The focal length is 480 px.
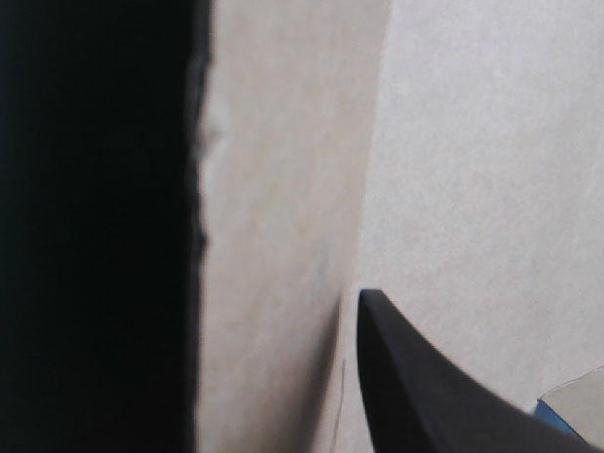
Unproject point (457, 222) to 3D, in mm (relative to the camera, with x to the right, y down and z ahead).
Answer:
(50, -1, 154)

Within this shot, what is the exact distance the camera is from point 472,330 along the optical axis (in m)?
0.190

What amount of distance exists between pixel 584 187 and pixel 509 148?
0.239ft

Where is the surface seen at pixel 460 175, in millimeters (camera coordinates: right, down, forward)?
(48, -15, 146)

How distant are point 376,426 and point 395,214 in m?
0.056

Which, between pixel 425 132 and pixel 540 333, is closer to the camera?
pixel 425 132

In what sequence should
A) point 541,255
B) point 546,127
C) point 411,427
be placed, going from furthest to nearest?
point 541,255
point 546,127
point 411,427

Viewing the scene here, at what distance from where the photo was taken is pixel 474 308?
184 millimetres

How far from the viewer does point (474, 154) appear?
14.7 cm

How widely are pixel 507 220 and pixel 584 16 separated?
0.072m

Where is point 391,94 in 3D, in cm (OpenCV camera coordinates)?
(2.2, -3.2, 11.5)

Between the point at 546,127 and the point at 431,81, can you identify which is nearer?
the point at 431,81

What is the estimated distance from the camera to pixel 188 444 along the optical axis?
6.3cm

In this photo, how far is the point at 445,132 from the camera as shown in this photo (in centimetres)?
13.4

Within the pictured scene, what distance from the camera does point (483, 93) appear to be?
138 mm

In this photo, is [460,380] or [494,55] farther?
[494,55]

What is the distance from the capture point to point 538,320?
230 mm

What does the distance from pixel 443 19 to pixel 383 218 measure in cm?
5.2

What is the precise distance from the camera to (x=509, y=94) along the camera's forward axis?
5.75 inches

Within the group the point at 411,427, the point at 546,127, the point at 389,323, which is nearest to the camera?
the point at 411,427

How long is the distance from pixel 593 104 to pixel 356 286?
0.413 ft

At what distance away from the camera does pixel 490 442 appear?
0.203 ft
